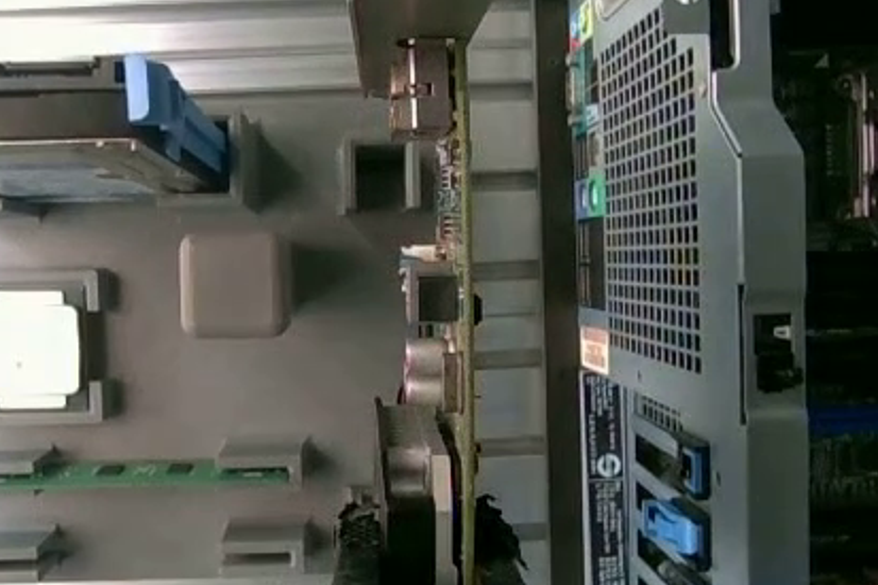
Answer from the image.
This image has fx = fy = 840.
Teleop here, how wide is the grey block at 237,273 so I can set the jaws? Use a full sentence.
Edge to edge, the grey block at 237,273 spans 2.9 cm.
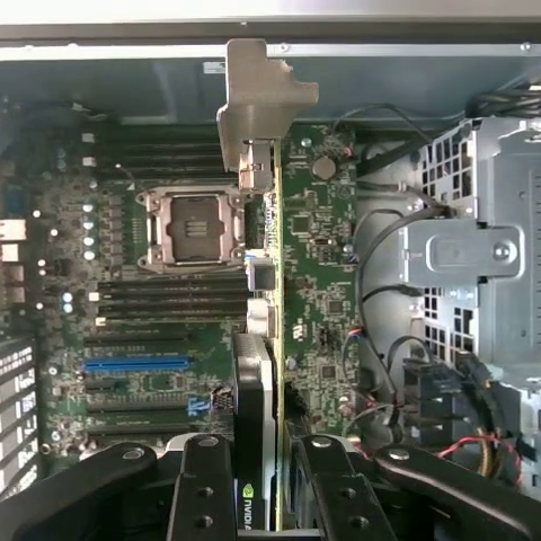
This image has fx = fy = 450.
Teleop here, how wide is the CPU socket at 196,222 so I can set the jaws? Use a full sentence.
Edge to edge, the CPU socket at 196,222 spans 8.3 cm.
